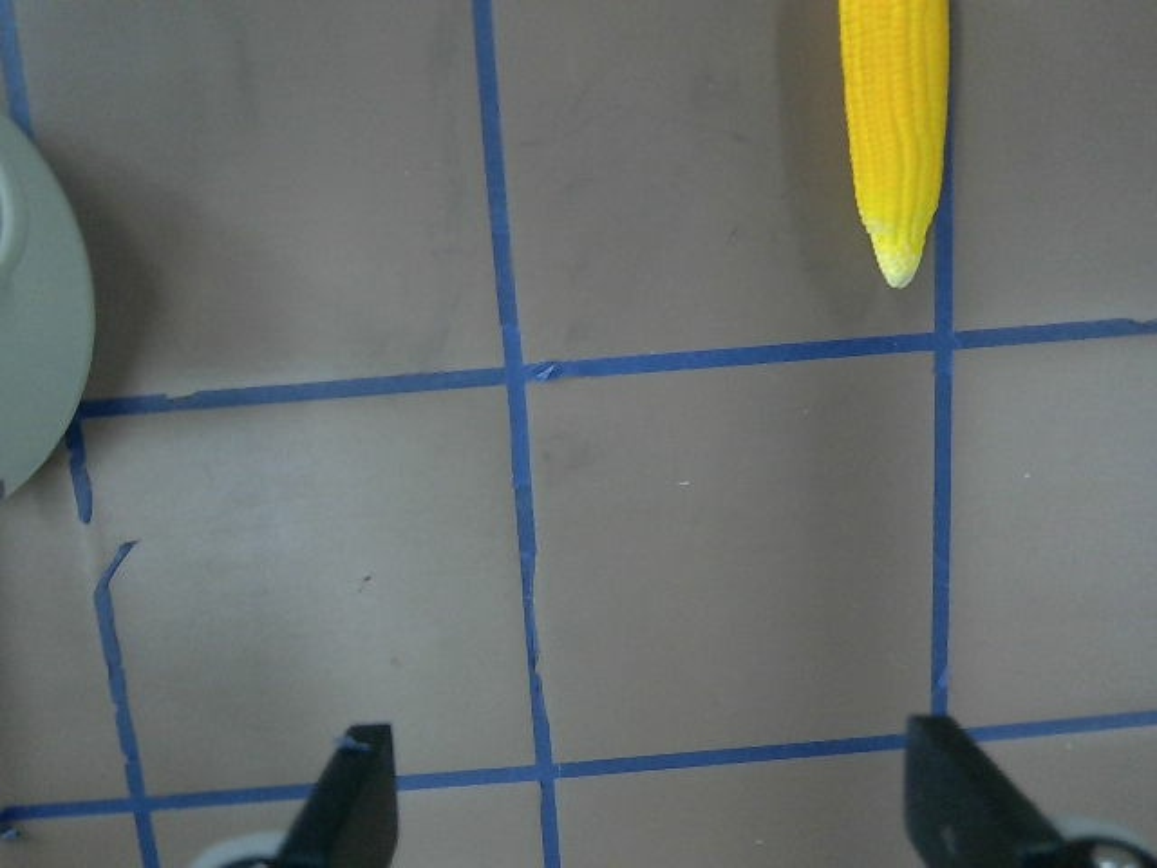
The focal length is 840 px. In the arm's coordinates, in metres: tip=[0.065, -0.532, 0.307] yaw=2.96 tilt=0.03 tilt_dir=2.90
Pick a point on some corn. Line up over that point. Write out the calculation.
Corn: at (893, 40)
Going straight down, the gripper lands at: (593, 480)
Error right in the image ≈ 0.144 m
Error up in the image ≈ 0.213 m
Image right, in the arm's axes = (cos(yaw), sin(yaw)) = (cos(2.96), sin(2.96)) = (-0.984, 0.181)
Image up, in the arm's axes = (-sin(yaw), cos(yaw)) = (-0.181, -0.984)
Move = error right × image right + error up × image up = 0.144 × (-0.984, 0.181) + 0.213 × (-0.181, -0.984) = (-0.180, -0.184) m
Target = tip + move = (0.065, -0.532) + (-0.180, -0.184) = (-0.115, -0.716) m
Length of the move = √((-0.180)² + (-0.184)²) = 0.257 m
Lined up before the move (within 0.02 m)? 0.257 ≥ 0.02, so no
